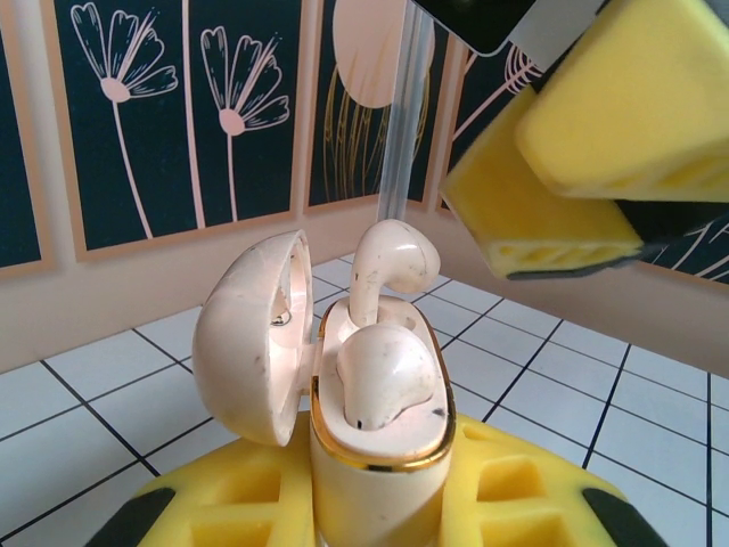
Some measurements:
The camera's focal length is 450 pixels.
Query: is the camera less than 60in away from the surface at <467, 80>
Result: yes
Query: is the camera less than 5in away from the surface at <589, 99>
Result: yes
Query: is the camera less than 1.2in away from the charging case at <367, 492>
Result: no
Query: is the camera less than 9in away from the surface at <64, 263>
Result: no
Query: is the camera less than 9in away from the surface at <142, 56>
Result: no
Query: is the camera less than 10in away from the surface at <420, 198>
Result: no
